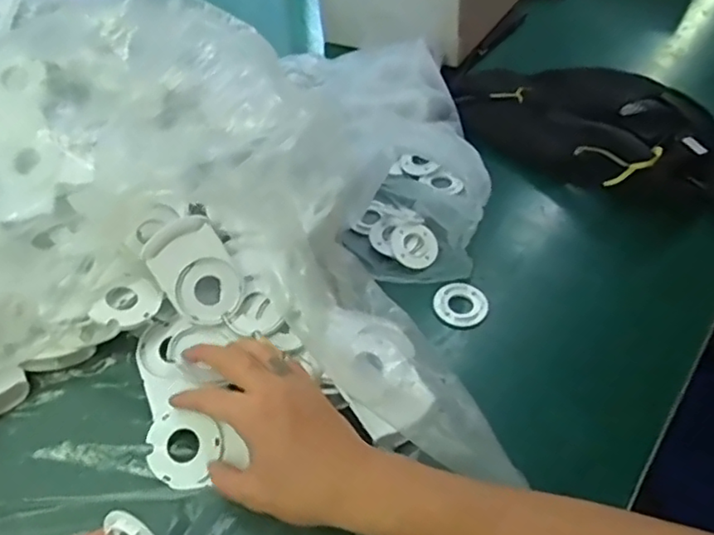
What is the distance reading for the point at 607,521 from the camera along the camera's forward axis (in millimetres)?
355

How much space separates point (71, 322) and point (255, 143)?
0.199 meters

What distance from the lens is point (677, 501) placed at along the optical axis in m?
0.847

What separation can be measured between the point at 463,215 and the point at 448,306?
7.8 cm

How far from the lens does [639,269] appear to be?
0.555m

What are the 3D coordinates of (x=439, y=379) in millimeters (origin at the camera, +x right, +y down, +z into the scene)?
(61, 84, 457)

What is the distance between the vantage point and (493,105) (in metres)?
0.663

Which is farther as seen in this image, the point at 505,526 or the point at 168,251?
the point at 168,251

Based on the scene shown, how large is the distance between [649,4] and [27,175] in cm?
86.7

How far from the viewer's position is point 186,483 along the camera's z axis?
1.363 ft

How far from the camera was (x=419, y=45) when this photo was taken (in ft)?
2.251

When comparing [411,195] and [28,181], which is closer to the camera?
[28,181]

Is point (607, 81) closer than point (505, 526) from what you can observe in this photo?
No

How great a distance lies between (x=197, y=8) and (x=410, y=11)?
368mm

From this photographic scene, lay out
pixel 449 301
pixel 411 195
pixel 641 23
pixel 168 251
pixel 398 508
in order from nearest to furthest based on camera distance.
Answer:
pixel 398 508 → pixel 168 251 → pixel 449 301 → pixel 411 195 → pixel 641 23

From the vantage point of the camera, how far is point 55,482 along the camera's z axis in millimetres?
419

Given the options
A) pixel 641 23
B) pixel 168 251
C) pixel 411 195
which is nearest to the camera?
pixel 168 251

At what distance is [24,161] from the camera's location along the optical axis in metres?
0.504

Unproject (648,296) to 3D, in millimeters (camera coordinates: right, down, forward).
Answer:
(259, 26, 548)

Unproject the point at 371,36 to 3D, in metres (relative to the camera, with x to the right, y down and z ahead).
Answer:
(0.019, -0.317, 0.829)

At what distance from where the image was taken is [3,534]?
0.393m

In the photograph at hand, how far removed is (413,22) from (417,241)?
35.0cm

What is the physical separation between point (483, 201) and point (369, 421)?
0.214 meters
